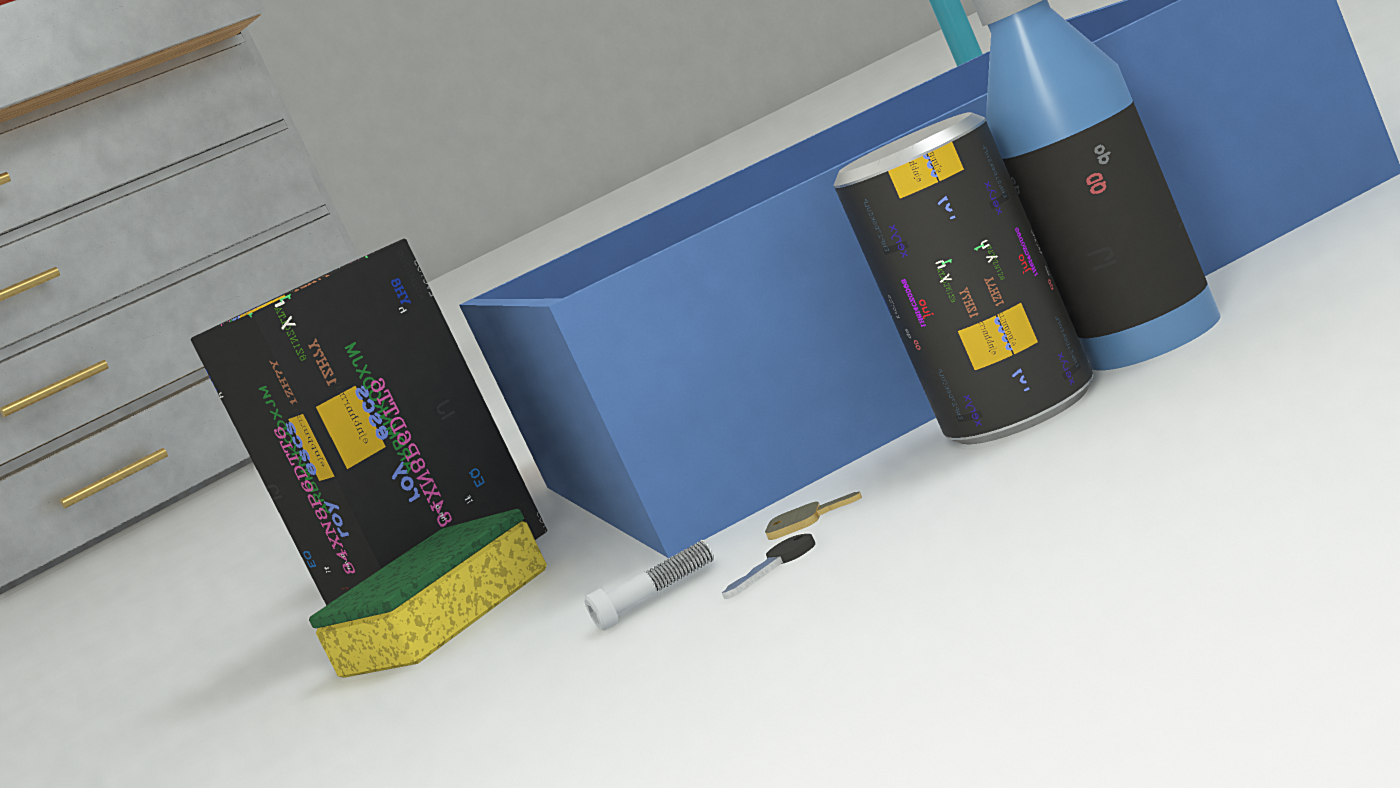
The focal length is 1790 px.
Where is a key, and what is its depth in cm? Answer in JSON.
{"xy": [805, 516], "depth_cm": 72.1}
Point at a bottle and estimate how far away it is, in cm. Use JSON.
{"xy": [1091, 188], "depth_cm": 71.7}
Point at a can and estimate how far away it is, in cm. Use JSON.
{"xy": [965, 280], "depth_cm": 69.7}
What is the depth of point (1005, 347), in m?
0.70
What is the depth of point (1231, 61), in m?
0.83
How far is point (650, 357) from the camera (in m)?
0.76
